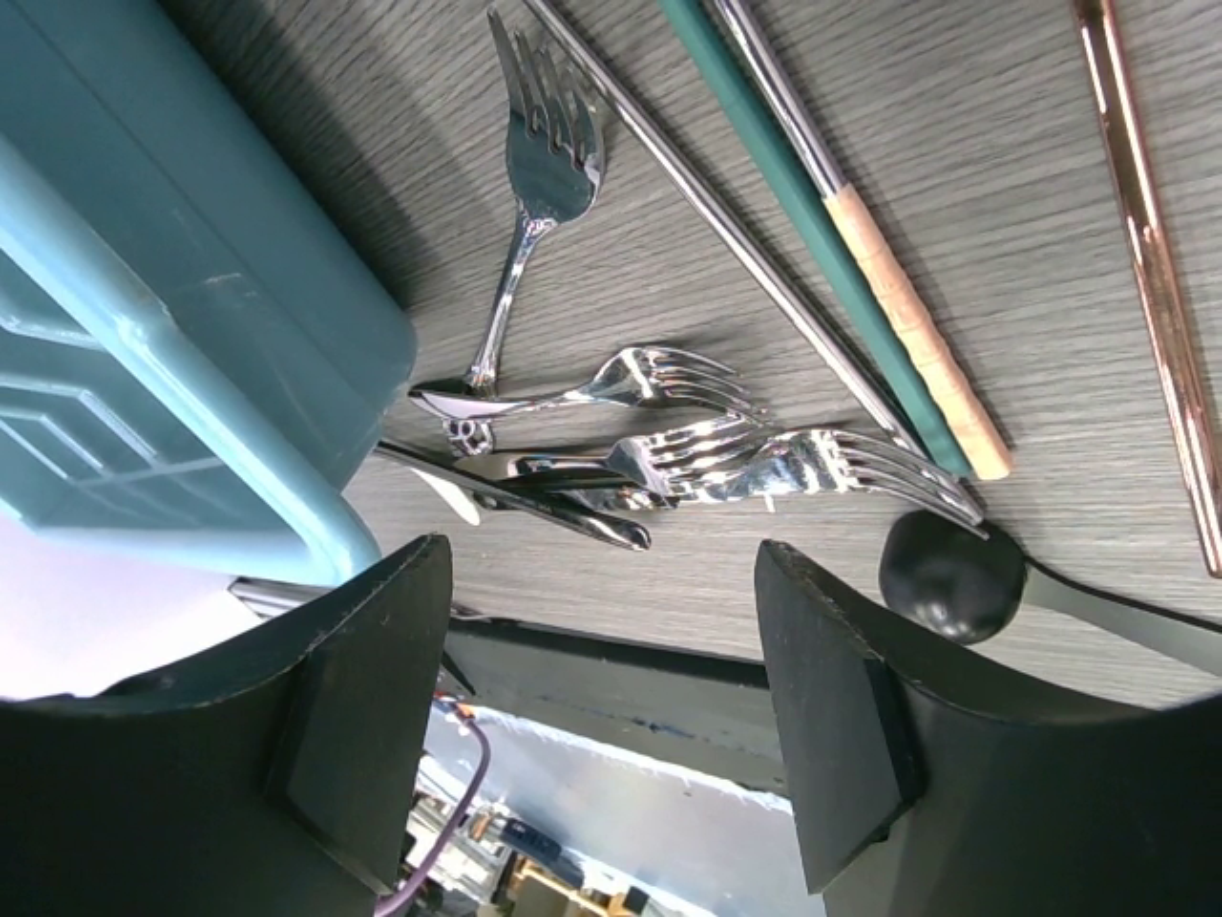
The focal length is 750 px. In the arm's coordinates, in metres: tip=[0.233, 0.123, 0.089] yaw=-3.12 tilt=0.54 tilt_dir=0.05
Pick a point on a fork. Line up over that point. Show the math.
Fork: pixel (554, 142)
Going straight down, the gripper lands at: (757, 330)
Error right in the image ≈ -0.056 m
Error up in the image ≈ 0.036 m
Image right, in the arm's axes = (cos(yaw), sin(yaw)) = (cos(-3.12), sin(-3.12)) = (-1.000, -0.022)
Image up, in the arm's axes = (-sin(yaw), cos(yaw)) = (0.022, -1.000)
Move = error right * image right + error up * image up = -0.056 * (-1.000, -0.022) + 0.036 * (0.022, -1.000) = (0.057, -0.035) m
Target = tip + move = (0.233, 0.123) + (0.057, -0.035) = (0.290, 0.088) m
Distance to move = sqrt(0.057^2 + (-0.035)^2) = 0.067 m
Lined up before moving (within 0.02 m)? 0.067 >= 0.02, so no
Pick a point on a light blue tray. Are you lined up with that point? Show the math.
Light blue tray: pixel (205, 358)
Going straight down, the gripper lands at: (757, 330)
Error right in the image ≈ -0.092 m
Error up in the image ≈ 0.017 m, after correcting for the viewing angle (in raw pixels, the point is below the landing spot)
Image right, in the arm's axes = (cos(yaw), sin(yaw)) = (cos(-3.12), sin(-3.12)) = (-1.000, -0.022)
Image up, in the arm's axes = (-sin(yaw), cos(yaw)) = (0.022, -1.000)
Move = error right * image right + error up * image up = -0.092 * (-1.000, -0.022) + 0.017 * (0.022, -1.000) = (0.092, -0.015) m
Target = tip + move = (0.233, 0.123) + (0.092, -0.015) = (0.325, 0.108) m
Distance to move = sqrt(0.092^2 + (-0.015)^2) = 0.093 m
Lined up (within 0.02 m)? 0.093 >= 0.02, so no
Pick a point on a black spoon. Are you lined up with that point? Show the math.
Black spoon: pixel (961, 583)
Going straight down, the gripper lands at: (757, 330)
Error right in the image ≈ 0.071 m
Error up in the image ≈ -0.044 m
Image right, in the arm's axes = (cos(yaw), sin(yaw)) = (cos(-3.12), sin(-3.12)) = (-1.000, -0.022)
Image up, in the arm's axes = (-sin(yaw), cos(yaw)) = (0.022, -1.000)
Move = error right * image right + error up * image up = 0.071 * (-1.000, -0.022) + (-0.044) * (0.022, -1.000) = (-0.072, 0.042) m
Target = tip + move = (0.233, 0.123) + (-0.072, 0.042) = (0.161, 0.165) m
Distance to move = sqrt((-0.072)^2 + 0.042^2) = 0.083 m
Lined up (within 0.02 m)? 0.083 >= 0.02, so no
